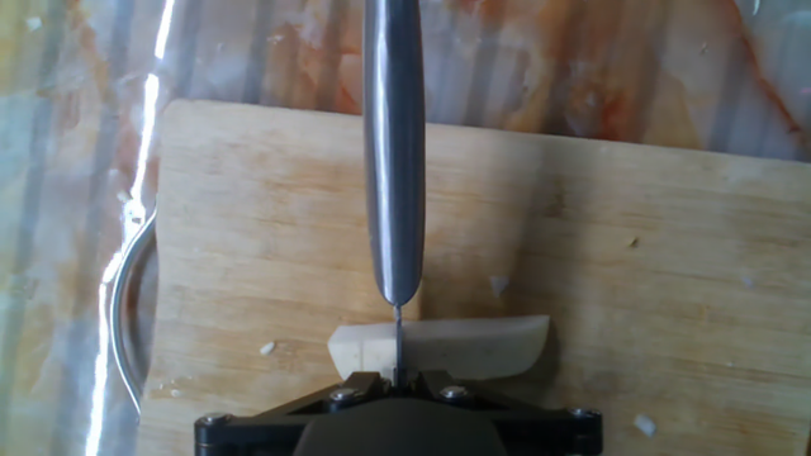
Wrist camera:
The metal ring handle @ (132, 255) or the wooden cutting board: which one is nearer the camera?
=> wooden cutting board
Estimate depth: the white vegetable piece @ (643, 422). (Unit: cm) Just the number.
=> 27.5
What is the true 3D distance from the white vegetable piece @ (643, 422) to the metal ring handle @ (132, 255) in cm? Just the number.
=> 27.9
